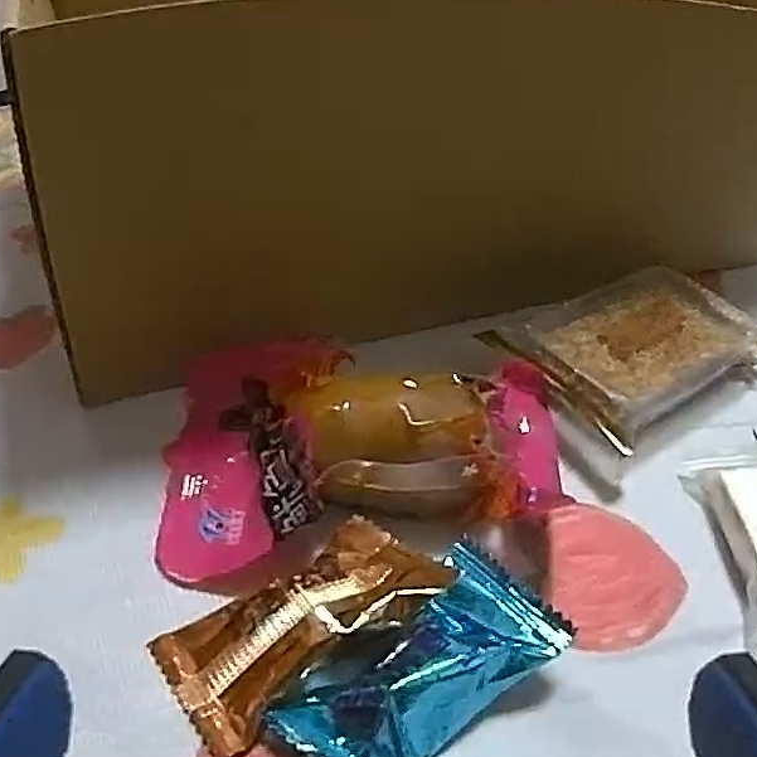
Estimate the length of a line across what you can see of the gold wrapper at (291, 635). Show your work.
Real size ≈ 6.7 cm
Edge pixels: (182, 707), (420, 553)
Size in the image = √((420 - 182)² + (707 - 553)²) = 283 px
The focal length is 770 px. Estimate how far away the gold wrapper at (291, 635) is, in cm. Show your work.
Depth = focal length · real size / size in the image = 770 · 6.7 / 283 = 18.2 cm
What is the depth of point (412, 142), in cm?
21.0
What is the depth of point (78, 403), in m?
0.236
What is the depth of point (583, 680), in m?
0.178
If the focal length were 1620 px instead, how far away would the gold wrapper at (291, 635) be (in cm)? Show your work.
Depth = focal length · real size / size in the image = 1620 · 6.7 / 283 = 38.4 cm
